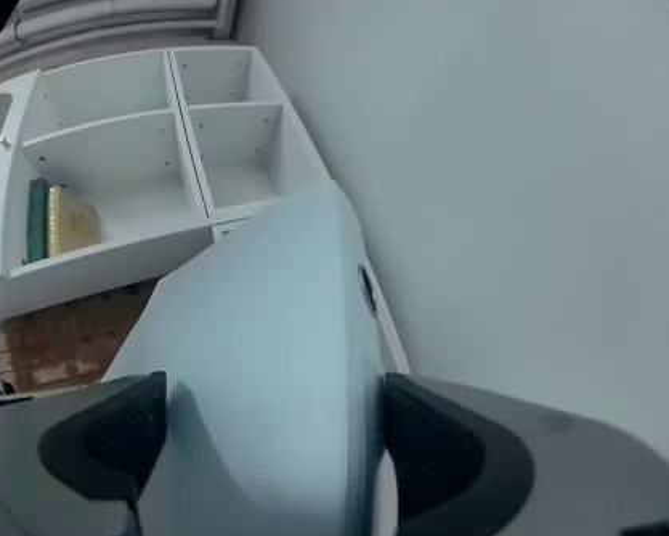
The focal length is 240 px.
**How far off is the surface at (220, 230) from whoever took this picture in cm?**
40.7 cm.

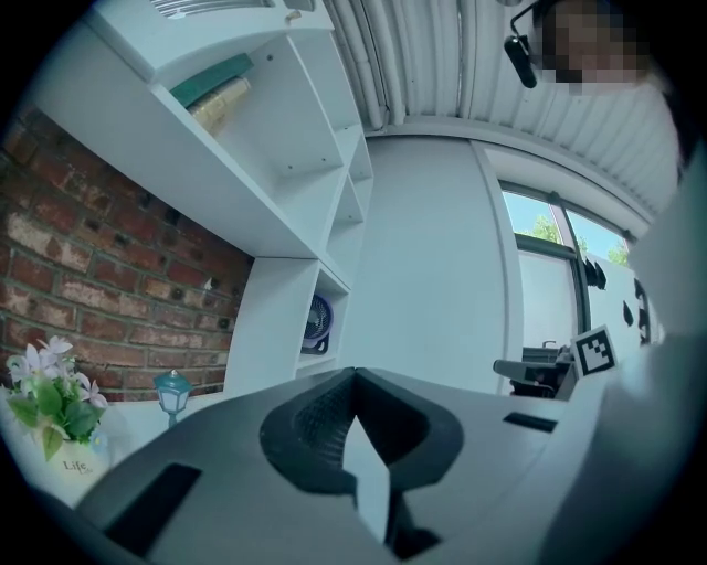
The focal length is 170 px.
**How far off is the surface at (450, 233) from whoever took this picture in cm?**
82.9 cm.

